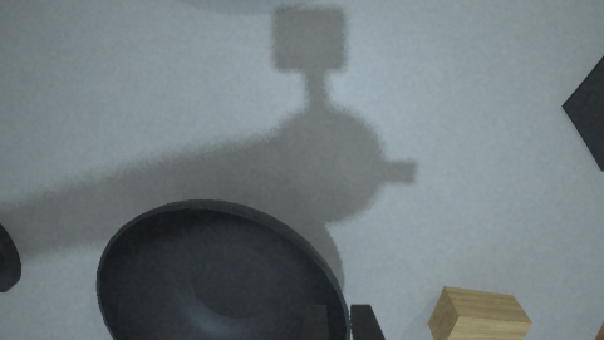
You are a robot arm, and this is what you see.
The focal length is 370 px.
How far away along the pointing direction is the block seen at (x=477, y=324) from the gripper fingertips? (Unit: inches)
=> around 4.3 inches
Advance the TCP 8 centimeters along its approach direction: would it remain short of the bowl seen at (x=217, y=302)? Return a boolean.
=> true
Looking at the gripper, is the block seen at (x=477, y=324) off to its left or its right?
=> right
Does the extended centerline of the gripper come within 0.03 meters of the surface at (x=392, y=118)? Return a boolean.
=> false
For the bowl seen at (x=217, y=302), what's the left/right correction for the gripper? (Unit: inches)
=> left by 3.6 inches
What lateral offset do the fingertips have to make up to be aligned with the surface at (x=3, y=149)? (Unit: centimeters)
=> left by 30.6 centimeters
